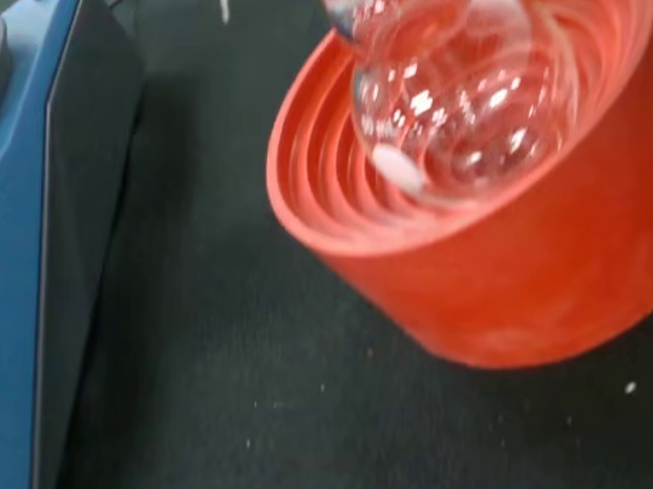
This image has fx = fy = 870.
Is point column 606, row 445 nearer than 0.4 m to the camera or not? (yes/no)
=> yes
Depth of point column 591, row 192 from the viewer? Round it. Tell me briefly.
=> Estimated at 0.15 m.
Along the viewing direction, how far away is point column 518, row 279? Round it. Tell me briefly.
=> The depth is 0.16 m.
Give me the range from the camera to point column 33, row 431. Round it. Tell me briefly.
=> Roughly 0.25 m.
